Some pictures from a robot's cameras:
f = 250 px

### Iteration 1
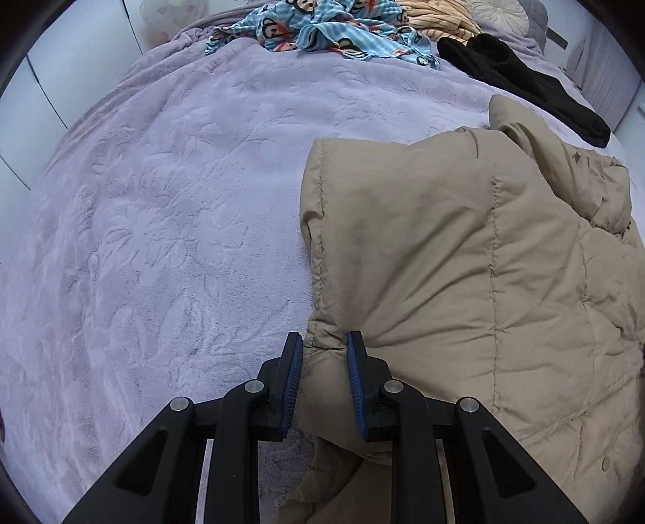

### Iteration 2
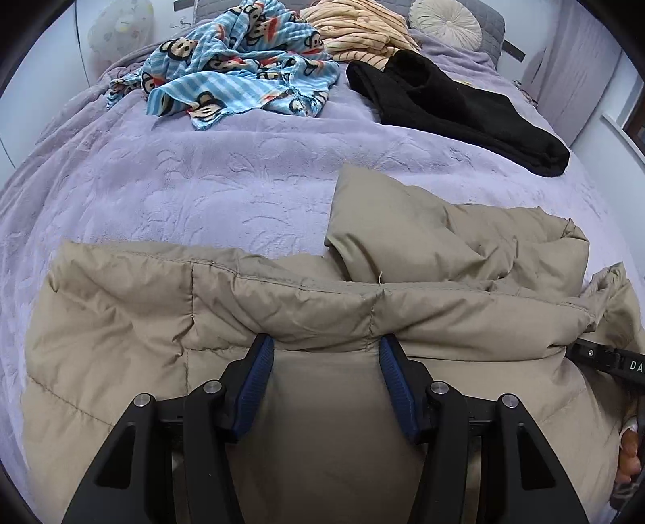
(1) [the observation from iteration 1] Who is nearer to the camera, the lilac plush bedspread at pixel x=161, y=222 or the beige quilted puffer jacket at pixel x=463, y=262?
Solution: the beige quilted puffer jacket
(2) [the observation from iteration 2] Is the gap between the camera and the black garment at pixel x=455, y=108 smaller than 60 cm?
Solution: yes
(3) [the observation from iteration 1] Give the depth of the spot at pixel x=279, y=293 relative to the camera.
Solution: 13.2 cm
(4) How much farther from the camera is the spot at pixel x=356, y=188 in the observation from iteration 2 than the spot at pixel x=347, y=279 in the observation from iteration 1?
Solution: 3.8 cm
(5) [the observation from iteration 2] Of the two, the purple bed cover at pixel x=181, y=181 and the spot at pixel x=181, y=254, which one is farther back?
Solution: the purple bed cover at pixel x=181, y=181
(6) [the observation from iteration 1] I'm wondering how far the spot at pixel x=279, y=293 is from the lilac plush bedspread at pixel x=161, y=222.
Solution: 11.3 cm
